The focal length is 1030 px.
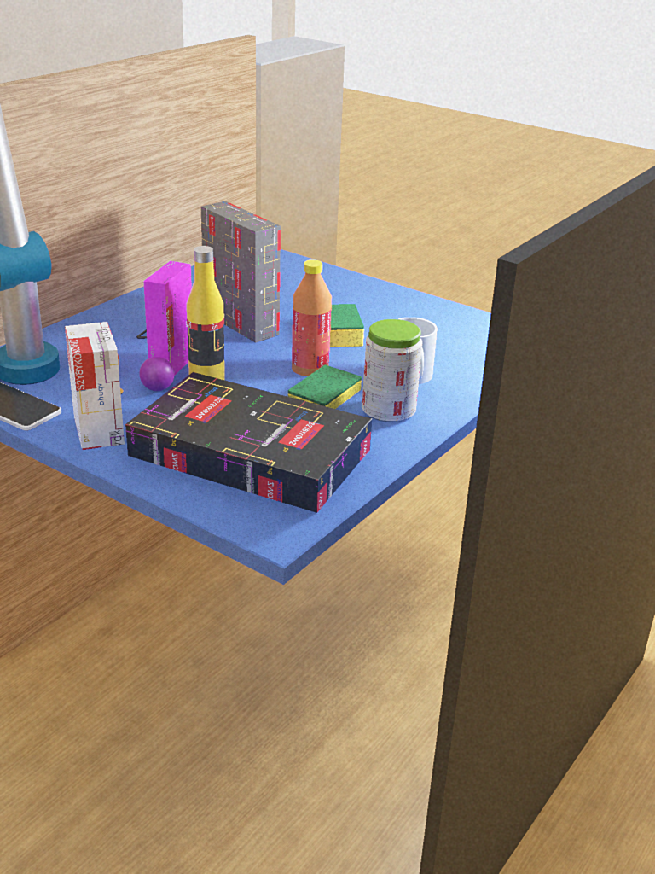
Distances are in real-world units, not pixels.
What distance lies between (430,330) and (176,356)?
1.424 feet

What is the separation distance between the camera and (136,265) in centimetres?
203.5

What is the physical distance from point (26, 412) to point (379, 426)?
1.817 ft

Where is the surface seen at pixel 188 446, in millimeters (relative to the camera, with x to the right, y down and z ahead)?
(-198, 14, 1467)

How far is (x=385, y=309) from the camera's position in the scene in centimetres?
201.6

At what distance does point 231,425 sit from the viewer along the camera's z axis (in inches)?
59.29

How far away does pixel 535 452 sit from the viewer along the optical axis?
1.144 m

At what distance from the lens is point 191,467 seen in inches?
58.39

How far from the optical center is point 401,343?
1.568 metres

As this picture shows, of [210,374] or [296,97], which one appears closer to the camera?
[210,374]

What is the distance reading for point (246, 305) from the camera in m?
1.851

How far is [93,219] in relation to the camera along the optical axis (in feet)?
6.242

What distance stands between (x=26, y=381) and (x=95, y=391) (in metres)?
0.257

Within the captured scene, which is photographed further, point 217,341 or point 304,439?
point 217,341

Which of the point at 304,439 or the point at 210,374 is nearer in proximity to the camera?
the point at 304,439

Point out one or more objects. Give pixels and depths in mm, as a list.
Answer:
- jar (391, 369): 1587 mm
- box (168, 312): 1678 mm

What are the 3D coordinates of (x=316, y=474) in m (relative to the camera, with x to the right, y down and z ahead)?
(-0.014, 0.052, 1.401)

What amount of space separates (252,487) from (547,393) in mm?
496
